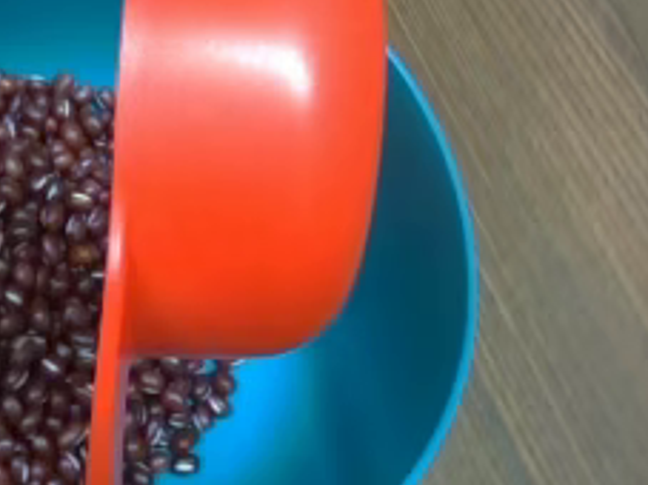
The spot at pixel x=304, y=161 lies at roughly 101mm from the camera.
The distance from the camera to the spot at pixel x=489, y=126 is 393mm.
distance from the spot at pixel x=600, y=81 to the spot at pixel x=629, y=89 is roughly 15mm
Given the spot at pixel x=629, y=89 and the spot at pixel x=292, y=81, the farther one from the lens is the spot at pixel x=629, y=89.
The spot at pixel x=600, y=81 lies at roughly 432mm from the camera.
